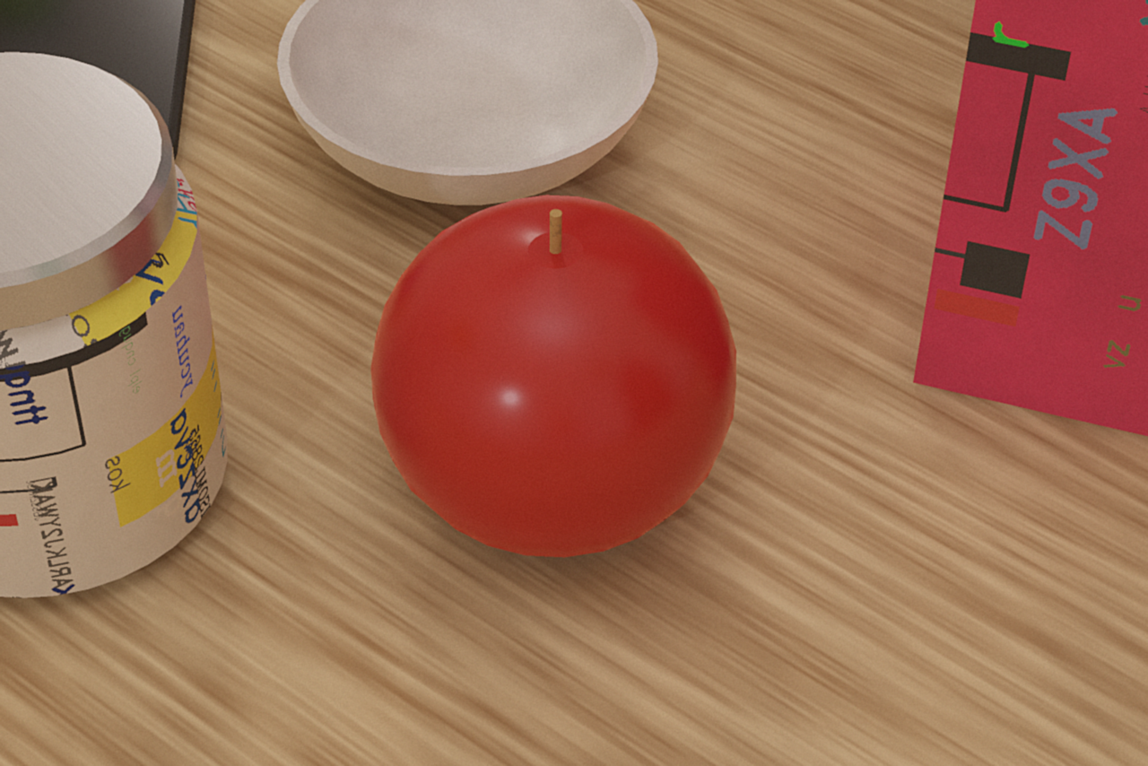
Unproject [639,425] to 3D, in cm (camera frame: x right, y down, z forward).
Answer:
(1.4, 0.9, 48.2)

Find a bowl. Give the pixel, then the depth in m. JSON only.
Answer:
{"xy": [467, 90], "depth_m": 0.641}

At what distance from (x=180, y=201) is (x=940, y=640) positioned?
0.622 ft

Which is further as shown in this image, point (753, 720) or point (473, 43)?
point (473, 43)

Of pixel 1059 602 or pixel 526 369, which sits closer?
pixel 526 369

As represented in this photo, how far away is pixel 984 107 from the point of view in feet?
1.66

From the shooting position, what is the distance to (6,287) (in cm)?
45.1

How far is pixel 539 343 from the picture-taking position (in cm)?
47.8

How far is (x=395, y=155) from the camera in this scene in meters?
0.62

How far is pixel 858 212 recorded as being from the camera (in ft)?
2.01

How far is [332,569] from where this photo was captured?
524 millimetres

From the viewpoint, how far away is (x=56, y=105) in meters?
0.49

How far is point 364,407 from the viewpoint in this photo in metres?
0.56

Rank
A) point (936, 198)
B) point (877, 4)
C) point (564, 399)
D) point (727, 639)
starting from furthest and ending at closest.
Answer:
1. point (877, 4)
2. point (936, 198)
3. point (727, 639)
4. point (564, 399)

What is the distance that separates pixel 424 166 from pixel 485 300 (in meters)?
0.10

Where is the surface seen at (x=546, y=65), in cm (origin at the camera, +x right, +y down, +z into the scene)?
(-0.8, -8.7, 64.4)

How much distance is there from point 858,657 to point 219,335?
0.588 feet

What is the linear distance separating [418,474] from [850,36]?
0.23 metres
